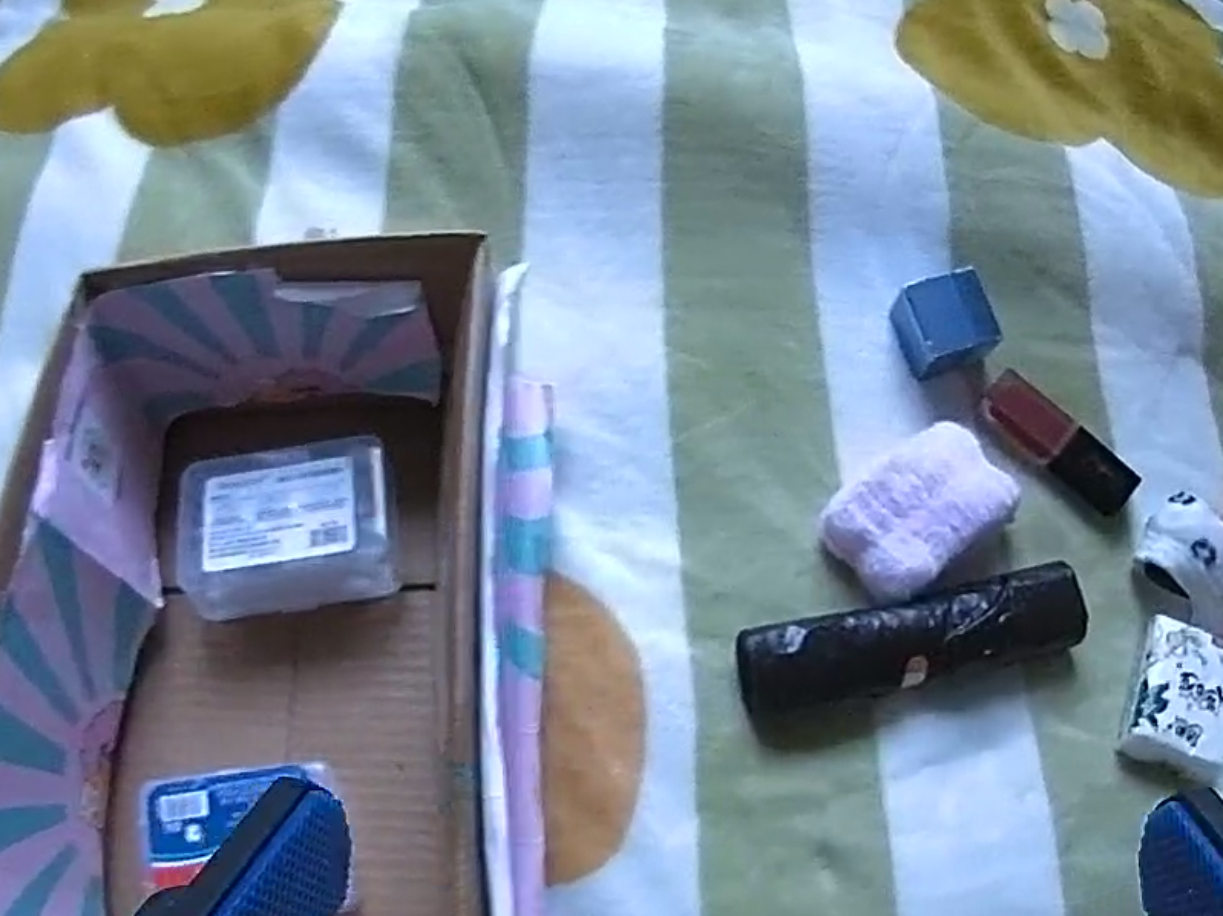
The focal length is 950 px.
If the hand sits mid-frame, which side of it, left or right, has less room to spare because of the pink cloth seen at (931, 495)?
Right
Is it true that the pink cloth seen at (931, 495) is anywhere but the right half of the image?
No
